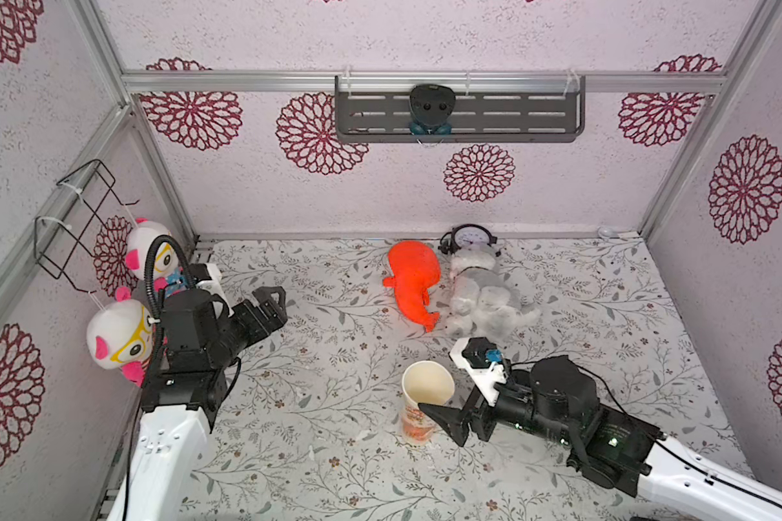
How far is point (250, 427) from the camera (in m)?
0.92
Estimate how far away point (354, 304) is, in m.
1.10
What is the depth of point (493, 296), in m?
0.97
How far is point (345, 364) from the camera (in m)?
1.01
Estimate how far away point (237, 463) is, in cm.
87.6
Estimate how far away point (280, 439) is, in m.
0.90
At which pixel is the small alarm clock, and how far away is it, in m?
(462, 235), 1.216 m
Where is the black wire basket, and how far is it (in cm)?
(68, 237), 76.9 cm
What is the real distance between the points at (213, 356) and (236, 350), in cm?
4.8
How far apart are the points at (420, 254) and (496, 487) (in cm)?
50.5
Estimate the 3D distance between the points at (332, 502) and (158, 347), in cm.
42.3
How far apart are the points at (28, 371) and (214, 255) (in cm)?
52.2
